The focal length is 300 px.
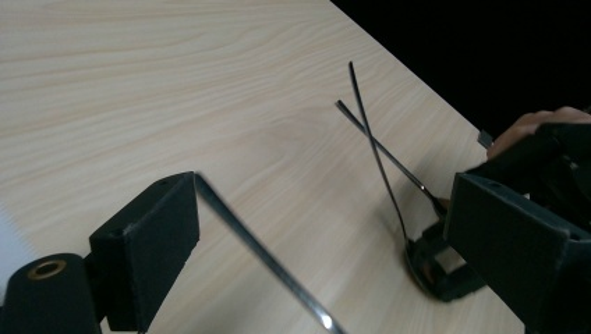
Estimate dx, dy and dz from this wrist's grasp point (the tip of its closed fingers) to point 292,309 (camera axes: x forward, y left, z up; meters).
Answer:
(0.053, 0.012, -0.071)

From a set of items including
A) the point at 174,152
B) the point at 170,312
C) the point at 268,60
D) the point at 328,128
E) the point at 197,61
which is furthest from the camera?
the point at 268,60

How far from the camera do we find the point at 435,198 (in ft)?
0.950

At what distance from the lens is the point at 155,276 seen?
0.232ft

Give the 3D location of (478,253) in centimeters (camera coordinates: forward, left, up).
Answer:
(8.3, -5.1, -2.4)

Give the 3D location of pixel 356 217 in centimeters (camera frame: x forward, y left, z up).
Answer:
(23.1, -4.6, -3.9)

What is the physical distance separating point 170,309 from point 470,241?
129 millimetres

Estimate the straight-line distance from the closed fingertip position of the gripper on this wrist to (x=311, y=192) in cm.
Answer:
11.2

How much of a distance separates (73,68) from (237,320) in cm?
18.7

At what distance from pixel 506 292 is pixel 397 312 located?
0.459 ft

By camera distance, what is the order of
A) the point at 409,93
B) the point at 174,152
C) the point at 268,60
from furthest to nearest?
the point at 409,93 > the point at 268,60 > the point at 174,152

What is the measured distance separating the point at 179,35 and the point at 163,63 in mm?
46

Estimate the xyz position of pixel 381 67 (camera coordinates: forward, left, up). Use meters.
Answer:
(0.427, -0.121, 0.142)

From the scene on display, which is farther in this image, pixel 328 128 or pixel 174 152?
pixel 328 128

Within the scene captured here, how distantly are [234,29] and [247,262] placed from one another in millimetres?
246

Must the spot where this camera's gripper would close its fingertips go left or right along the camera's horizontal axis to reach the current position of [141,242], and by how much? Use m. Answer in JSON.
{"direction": "left", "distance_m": 0.043}

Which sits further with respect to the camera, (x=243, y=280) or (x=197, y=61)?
(x=197, y=61)

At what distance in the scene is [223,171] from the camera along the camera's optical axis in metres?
0.200

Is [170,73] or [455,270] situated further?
[170,73]

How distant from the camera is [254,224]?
0.187 m

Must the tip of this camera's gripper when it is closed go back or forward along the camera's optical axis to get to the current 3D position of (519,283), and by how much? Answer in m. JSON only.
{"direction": "back", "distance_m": 0.044}

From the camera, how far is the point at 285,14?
391 millimetres

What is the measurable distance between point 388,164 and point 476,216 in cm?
21.2

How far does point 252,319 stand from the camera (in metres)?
0.154

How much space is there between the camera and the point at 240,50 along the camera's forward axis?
0.294m

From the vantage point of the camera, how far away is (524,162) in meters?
0.175

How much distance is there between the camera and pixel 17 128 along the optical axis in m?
0.157
